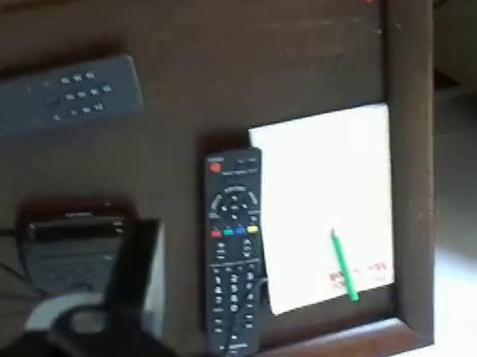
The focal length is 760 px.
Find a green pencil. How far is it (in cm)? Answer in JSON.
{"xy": [344, 263], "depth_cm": 71.0}
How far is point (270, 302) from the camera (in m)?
0.713
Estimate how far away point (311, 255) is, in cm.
70.0
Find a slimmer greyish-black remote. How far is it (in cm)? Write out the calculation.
Pixel: (24, 103)
Endpoints: (16, 76), (28, 133)
Span in the image = sqrt((28 - 16)**2 + (133 - 76)**2) = 58 px
Actual span ~ 4.5 cm
Depth = focal length * actual span / span in the image = 760 * 4.5 / 58 = 59.0 cm
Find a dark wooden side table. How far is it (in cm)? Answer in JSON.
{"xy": [412, 44], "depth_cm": 64.0}
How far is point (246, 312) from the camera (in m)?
0.697
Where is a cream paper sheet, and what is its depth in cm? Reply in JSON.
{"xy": [326, 179], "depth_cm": 67.5}
